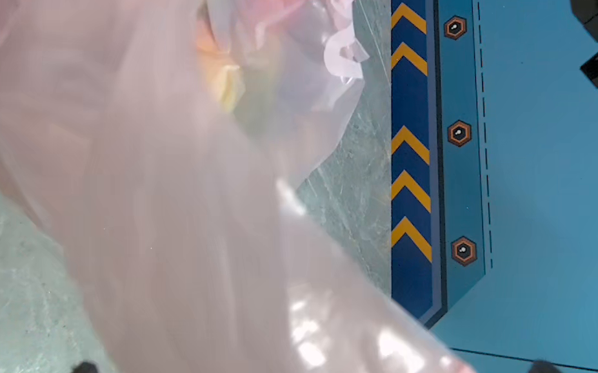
1. In this picture, how far from the camera is point 41,357? A rough figure will do.
approximately 28 centimeters
2. What's the 3D distance point 495,28 to point 381,163? A rough figure will do.
approximately 33 centimeters
3. How far does the camera sit from point 495,28? A rough figure will do.
approximately 77 centimeters
4. Can you tell how far point 456,312 is from the camera? A rough figure will do.
approximately 76 centimeters
